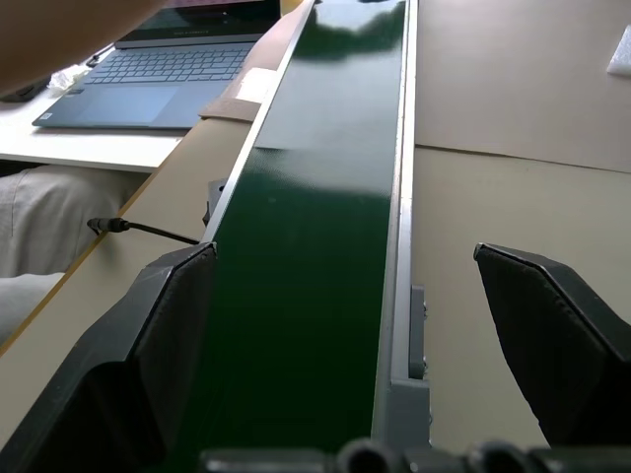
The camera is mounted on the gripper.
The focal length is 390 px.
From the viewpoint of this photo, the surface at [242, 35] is 0.60 m away.
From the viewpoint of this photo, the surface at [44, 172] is 0.49 m away.
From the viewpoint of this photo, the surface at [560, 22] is 0.40 m away.
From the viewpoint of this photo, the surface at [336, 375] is 0.13 m away.
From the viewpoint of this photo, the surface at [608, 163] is 0.27 m away.
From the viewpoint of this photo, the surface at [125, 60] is 0.60 m away.
